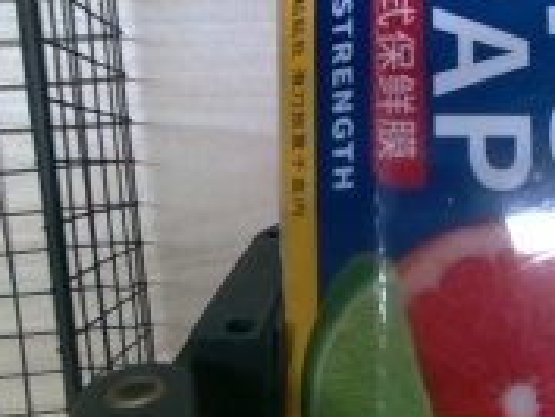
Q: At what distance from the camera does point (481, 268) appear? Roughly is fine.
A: 70 mm
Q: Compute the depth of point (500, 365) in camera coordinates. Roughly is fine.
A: 69 mm
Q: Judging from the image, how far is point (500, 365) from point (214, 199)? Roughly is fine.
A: 166 mm
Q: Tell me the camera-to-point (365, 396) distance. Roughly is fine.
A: 71 mm
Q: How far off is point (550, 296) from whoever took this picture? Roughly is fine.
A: 69 mm
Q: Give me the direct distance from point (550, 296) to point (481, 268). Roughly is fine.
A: 8 mm
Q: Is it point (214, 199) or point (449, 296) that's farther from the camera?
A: point (214, 199)
